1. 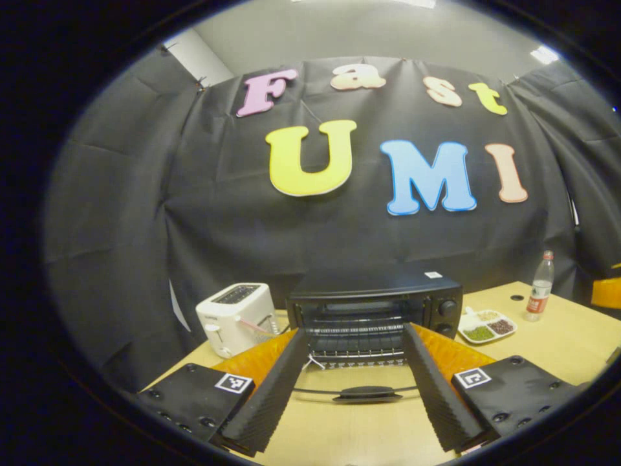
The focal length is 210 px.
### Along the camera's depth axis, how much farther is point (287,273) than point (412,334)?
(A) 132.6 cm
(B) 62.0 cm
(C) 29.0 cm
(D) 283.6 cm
(B)

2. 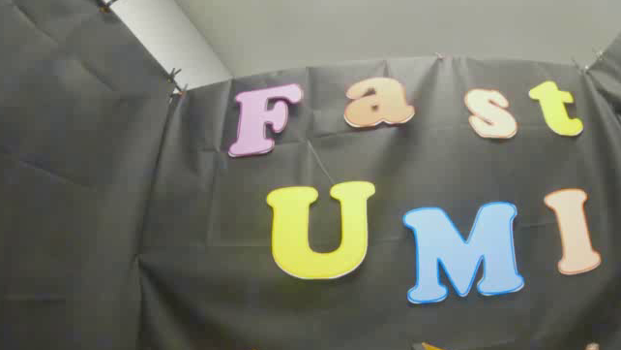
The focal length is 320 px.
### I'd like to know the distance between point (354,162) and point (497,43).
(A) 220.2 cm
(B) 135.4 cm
(A)

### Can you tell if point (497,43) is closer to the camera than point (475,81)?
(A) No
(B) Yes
(A)

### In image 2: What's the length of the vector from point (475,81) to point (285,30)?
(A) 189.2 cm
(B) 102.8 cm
(A)

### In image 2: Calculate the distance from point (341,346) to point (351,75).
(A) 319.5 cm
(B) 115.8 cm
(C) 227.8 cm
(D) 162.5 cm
(B)

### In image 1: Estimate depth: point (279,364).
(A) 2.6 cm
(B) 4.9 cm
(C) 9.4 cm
(C)

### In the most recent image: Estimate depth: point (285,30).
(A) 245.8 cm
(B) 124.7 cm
(A)

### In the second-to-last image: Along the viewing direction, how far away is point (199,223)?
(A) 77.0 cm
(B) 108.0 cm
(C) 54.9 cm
(A)

